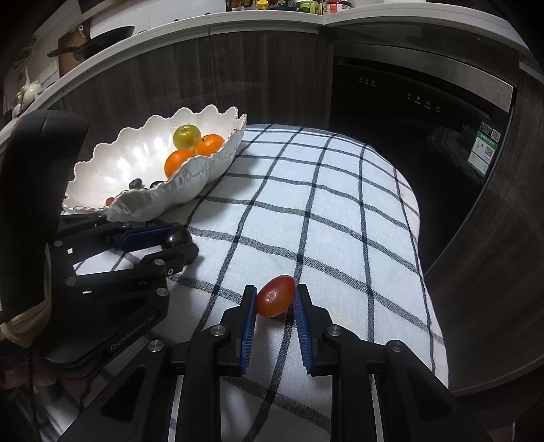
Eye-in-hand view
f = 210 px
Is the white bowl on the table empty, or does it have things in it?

The white bowl has some fruit and other small items in it.

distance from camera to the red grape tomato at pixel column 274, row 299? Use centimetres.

11.3

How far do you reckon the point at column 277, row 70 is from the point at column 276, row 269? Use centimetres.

68.9

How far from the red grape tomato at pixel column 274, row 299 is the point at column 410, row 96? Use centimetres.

47.5

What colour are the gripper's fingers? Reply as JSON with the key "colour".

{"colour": "black"}

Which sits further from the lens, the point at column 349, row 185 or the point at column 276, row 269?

point at column 349, row 185

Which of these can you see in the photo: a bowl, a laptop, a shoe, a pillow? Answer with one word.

Bowl

